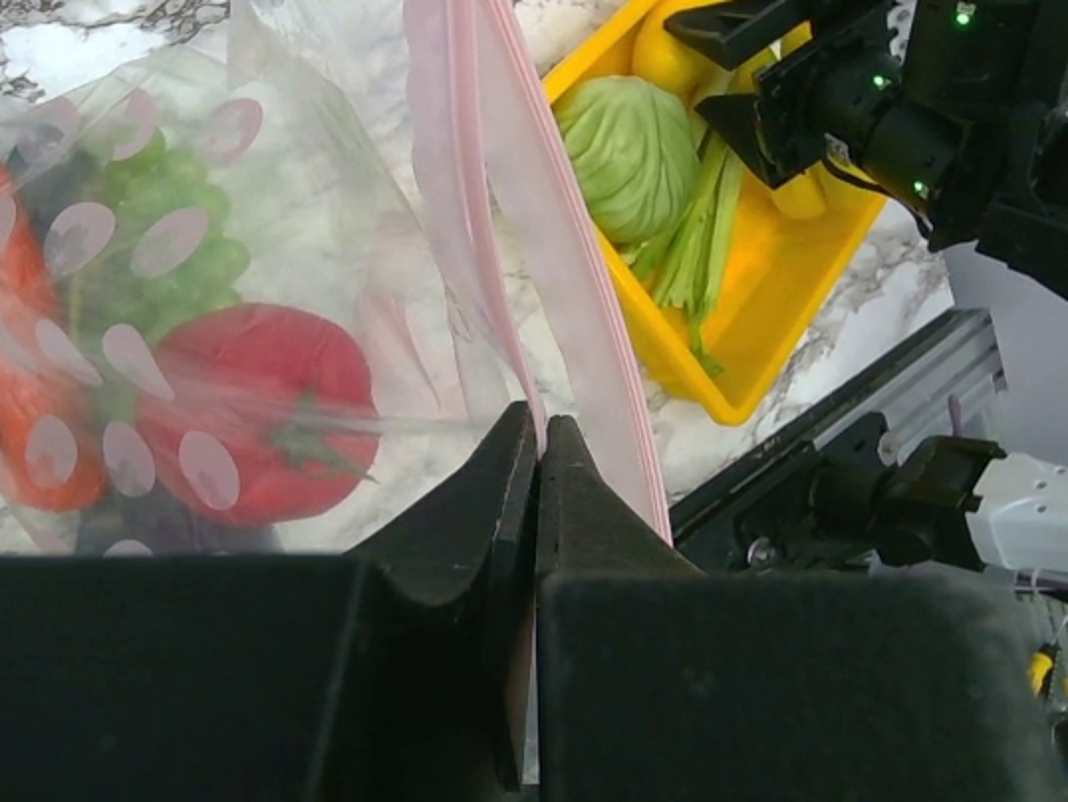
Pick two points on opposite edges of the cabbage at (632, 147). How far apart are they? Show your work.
Actual size ~ 9.2 cm
Opposite edges: (607, 78), (663, 231)
Size in pixels = sqrt((663 - 607)**2 + (231 - 78)**2) = 163 px
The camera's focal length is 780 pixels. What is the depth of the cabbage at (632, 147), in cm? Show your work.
Depth = focal length * actual size / size in pixels = 780 * 9.2 / 163 = 44.0 cm
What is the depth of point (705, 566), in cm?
56.4
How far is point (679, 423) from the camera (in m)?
0.556
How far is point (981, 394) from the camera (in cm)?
79.1
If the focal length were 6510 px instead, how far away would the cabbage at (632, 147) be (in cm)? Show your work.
Depth = focal length * actual size / size in pixels = 6510 * 9.2 / 163 = 367.4 cm
